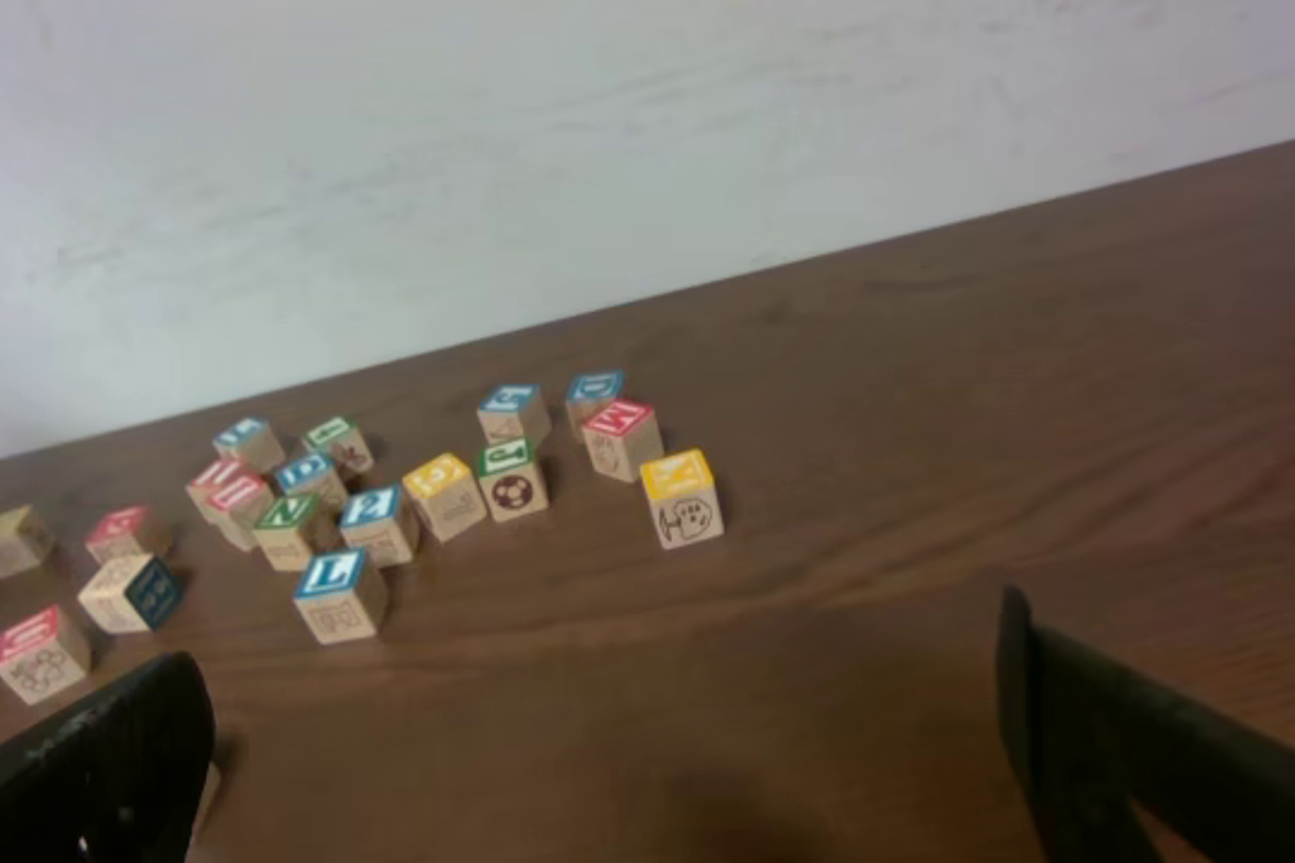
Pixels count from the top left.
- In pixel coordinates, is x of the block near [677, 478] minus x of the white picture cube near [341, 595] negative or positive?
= positive
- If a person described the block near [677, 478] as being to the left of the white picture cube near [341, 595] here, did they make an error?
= yes
